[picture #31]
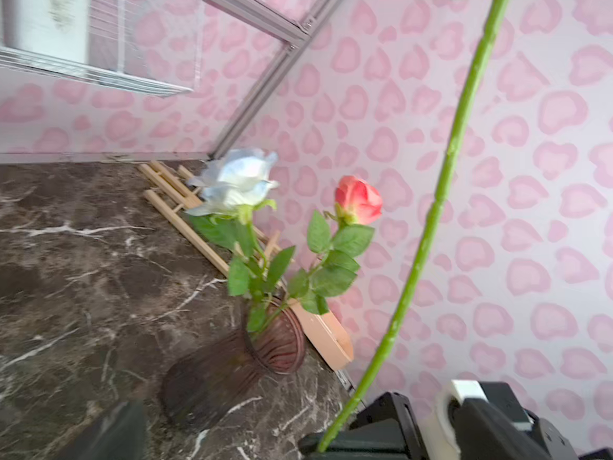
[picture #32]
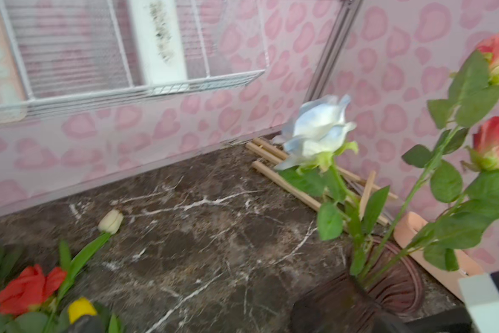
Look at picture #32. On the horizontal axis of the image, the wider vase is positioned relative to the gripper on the right.
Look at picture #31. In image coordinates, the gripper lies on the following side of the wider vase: right.
